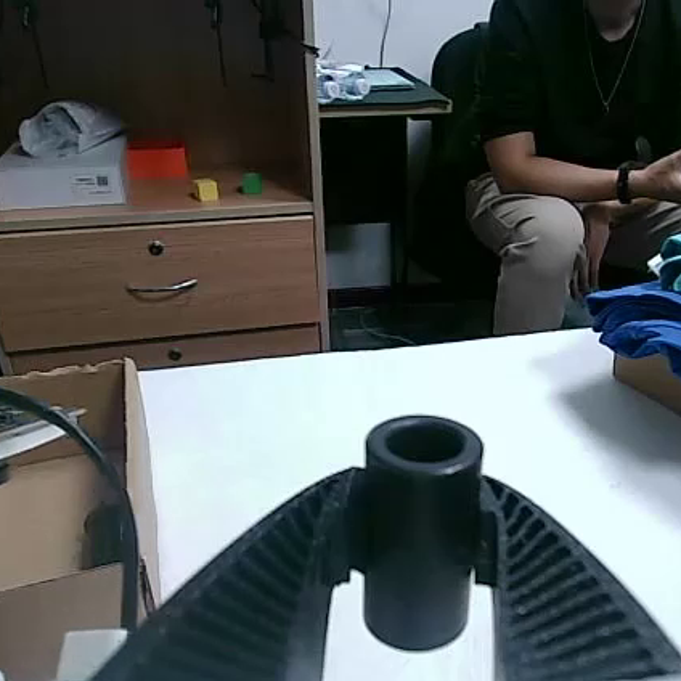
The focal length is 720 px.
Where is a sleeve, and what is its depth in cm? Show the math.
Pixel: (421, 554)
Opposite edges: (416, 651), (423, 417)
Size in the image = sqrt((423 - 416)^2 + (651 - 417)^2) = 234 px
True size: about 4.2 cm
Depth = focal length * true size / size in the image = 720 * 4.2 / 234 = 12.9 cm
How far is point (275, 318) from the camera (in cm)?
111.0
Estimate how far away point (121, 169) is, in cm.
105.4
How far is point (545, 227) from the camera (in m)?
1.172
